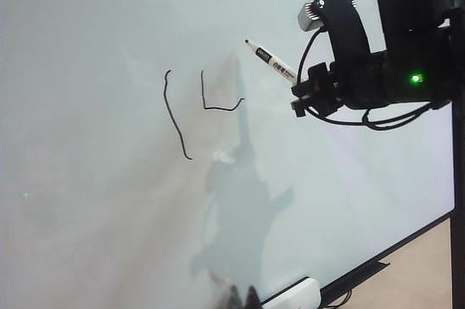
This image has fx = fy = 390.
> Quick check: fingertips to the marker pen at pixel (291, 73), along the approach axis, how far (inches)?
17 inches
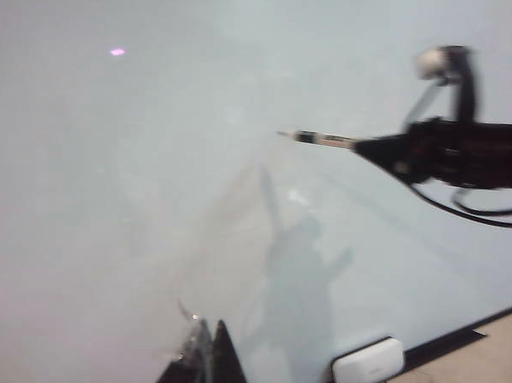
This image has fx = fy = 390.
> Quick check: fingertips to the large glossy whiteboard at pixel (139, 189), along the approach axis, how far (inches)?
15 inches
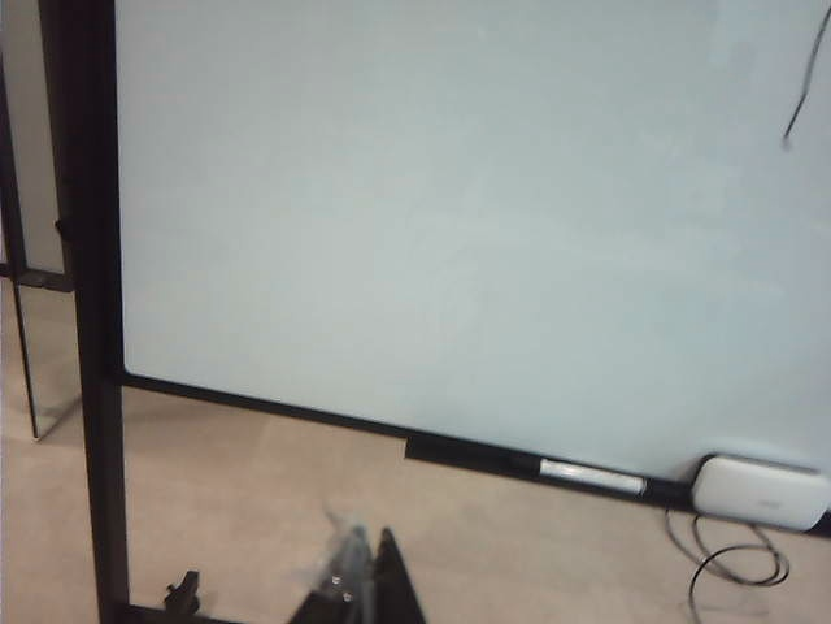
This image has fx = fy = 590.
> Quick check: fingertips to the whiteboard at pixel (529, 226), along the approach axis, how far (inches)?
17 inches
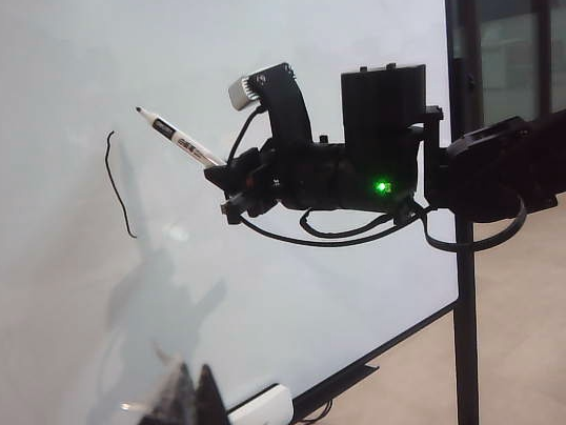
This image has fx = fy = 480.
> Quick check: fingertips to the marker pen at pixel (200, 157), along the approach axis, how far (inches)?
15 inches
